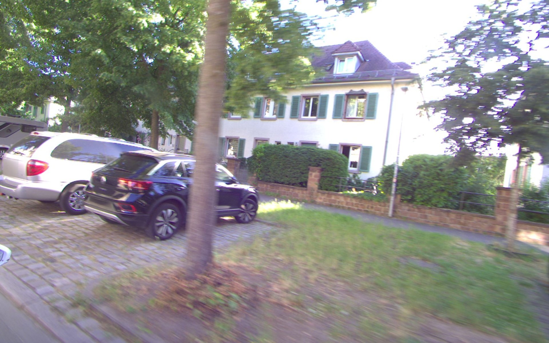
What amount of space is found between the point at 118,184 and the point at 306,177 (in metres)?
9.03

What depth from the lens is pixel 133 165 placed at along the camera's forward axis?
5140 mm

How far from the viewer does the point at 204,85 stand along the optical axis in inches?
107

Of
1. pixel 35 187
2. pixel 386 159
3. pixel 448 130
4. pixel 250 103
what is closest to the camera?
pixel 250 103

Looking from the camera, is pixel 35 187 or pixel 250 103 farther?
pixel 35 187

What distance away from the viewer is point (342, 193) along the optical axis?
38.9 ft

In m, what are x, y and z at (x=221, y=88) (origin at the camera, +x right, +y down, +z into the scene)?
(-0.54, -0.88, 2.81)

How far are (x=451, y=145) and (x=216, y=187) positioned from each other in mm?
5915

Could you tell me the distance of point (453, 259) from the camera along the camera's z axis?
5.62 m

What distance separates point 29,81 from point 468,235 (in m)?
20.2

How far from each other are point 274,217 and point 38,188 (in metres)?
5.49

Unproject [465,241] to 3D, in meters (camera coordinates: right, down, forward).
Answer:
(4.94, 1.57, 7.34)

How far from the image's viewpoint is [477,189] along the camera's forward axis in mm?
10549

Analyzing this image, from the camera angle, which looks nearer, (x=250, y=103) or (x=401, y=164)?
(x=250, y=103)

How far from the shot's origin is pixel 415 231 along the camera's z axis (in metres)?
7.42

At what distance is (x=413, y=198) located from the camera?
10.8m

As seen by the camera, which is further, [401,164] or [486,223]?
[401,164]

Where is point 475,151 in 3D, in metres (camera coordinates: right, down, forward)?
(4.57, -0.61, 6.45)

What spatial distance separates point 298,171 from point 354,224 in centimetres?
546

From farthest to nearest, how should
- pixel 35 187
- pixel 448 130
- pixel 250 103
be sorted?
pixel 448 130, pixel 35 187, pixel 250 103

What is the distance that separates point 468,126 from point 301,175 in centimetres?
747

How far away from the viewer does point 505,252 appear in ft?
19.8

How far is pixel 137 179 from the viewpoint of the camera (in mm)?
4844
